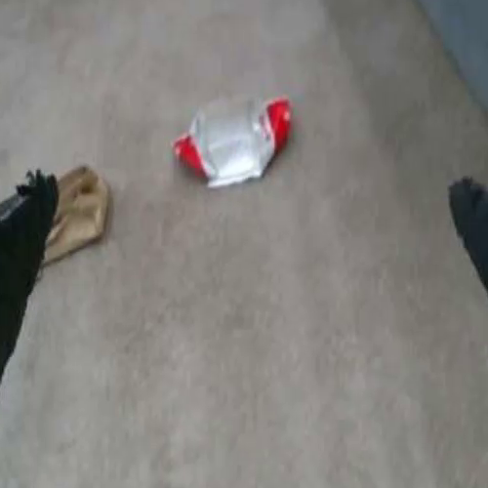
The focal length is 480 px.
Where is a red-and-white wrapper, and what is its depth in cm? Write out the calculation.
Position in the image: (233, 141)
Opposite edges: (173, 146), (287, 139)
Size in pixels = sqrt((287 - 173)^2 + (146 - 139)^2) = 114 px
Actual size: about 15.3 cm
Depth = focal length * actual size / size in pixels = 480 * 15.3 / 114 = 64.4 cm
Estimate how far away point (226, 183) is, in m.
0.601
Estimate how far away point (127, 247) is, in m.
0.582
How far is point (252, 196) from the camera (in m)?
0.582
